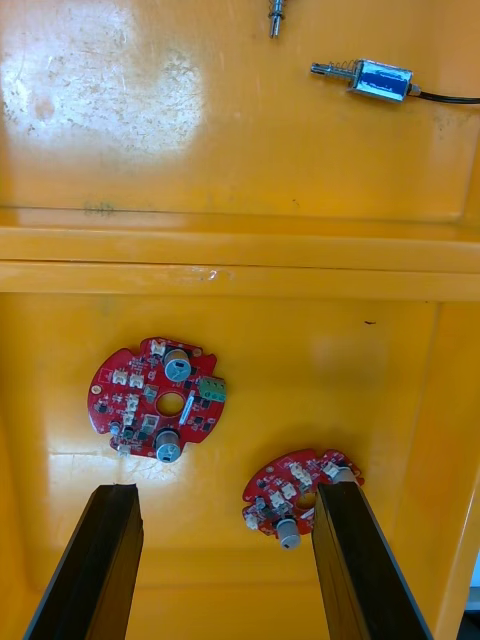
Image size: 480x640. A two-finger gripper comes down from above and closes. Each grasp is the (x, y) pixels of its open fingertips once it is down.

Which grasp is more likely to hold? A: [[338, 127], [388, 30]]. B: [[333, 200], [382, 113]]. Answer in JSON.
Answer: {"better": "A", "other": "misses"}

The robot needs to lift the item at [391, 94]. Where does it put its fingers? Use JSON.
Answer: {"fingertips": [[345, 116], [364, 43]]}

